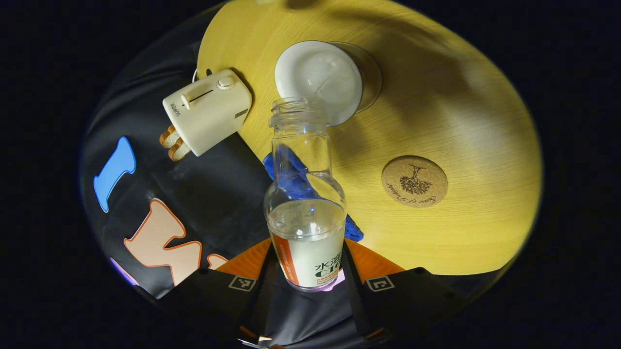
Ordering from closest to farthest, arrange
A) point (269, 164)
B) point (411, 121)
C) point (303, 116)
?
point (303, 116)
point (411, 121)
point (269, 164)

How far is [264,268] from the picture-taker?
0.279ft

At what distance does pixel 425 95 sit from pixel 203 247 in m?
0.572

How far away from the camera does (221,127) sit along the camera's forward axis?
270 millimetres

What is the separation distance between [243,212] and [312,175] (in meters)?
0.416

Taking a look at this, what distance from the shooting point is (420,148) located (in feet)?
0.437

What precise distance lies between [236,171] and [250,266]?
415 mm

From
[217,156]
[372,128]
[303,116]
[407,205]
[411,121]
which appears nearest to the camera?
[303,116]

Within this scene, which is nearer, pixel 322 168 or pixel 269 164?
pixel 322 168

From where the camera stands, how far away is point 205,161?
15.38 inches

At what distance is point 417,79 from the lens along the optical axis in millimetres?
83

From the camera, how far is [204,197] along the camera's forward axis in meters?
0.371

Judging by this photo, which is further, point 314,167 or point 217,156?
point 217,156

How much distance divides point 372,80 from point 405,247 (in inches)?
15.10

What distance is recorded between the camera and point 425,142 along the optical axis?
0.125m

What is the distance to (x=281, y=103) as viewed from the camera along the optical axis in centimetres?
7.9

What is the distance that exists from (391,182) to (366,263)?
138 millimetres

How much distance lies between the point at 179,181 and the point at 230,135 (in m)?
0.236

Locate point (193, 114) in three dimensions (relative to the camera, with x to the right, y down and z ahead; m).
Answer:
(-0.192, -0.115, 0.181)

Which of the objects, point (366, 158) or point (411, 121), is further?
point (366, 158)

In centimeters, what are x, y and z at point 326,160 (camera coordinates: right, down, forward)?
(0.9, -1.1, 9.2)

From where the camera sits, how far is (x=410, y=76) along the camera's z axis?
87mm

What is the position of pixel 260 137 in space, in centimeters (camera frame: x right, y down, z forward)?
(-12.4, -10.9, 36.2)
